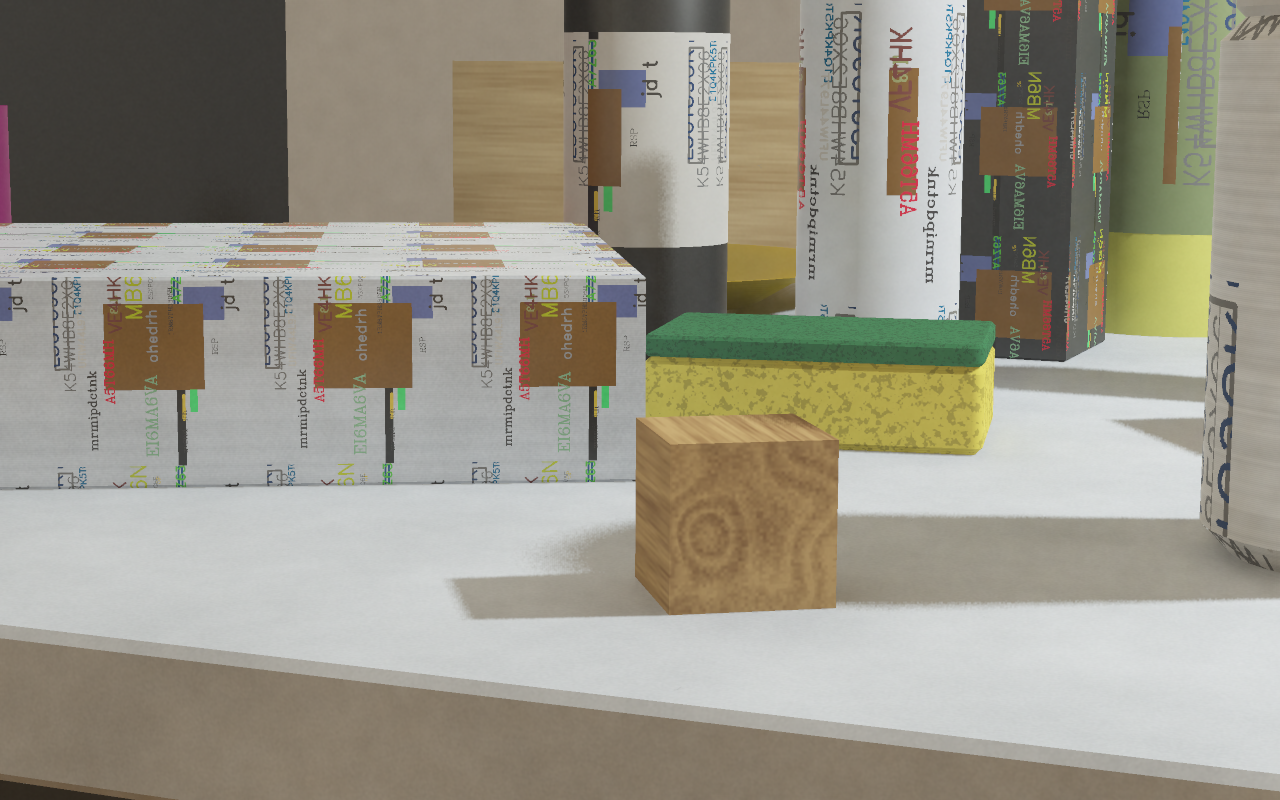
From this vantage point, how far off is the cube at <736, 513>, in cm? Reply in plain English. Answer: 42.1cm.
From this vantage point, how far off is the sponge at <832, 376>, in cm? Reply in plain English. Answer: 60.1cm.
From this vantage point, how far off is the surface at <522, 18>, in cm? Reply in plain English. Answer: 404.3cm.
